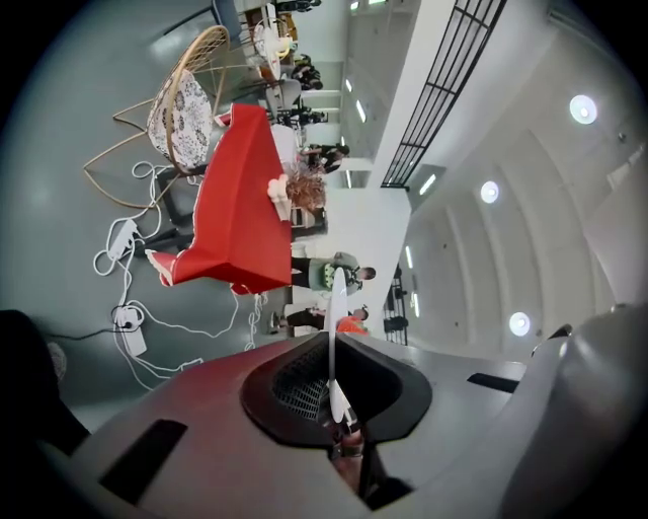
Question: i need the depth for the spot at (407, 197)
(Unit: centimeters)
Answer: The depth is 428.9 centimeters.

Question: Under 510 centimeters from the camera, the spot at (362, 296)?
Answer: yep

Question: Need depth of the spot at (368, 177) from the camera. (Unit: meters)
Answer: Its depth is about 3.952 meters.

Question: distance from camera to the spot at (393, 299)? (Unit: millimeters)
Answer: The depth is 5150 millimeters.

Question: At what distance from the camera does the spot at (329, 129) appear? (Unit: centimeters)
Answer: About 434.5 centimeters.

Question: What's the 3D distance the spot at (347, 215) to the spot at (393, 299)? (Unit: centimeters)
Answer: They're about 341.6 centimeters apart.

